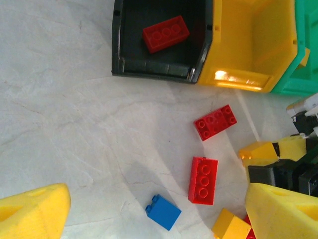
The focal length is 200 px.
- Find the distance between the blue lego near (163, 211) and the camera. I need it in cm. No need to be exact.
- It's roughly 27 cm from the lens.
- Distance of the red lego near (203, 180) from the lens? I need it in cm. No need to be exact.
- That's 28 cm.
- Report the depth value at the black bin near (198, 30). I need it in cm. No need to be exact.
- The black bin near (198, 30) sits about 26 cm away.
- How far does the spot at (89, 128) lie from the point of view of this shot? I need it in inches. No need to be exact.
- Roughly 11 in from the viewpoint.
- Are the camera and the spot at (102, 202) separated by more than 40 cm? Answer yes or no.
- No.
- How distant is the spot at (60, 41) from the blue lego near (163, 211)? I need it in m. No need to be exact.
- Approximately 0.28 m.
